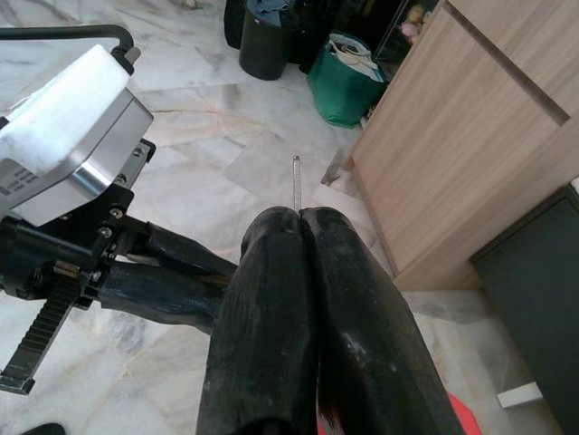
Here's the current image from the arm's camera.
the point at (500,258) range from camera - 97 centimeters
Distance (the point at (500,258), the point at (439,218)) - 20 centimeters
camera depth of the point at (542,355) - 87 centimeters
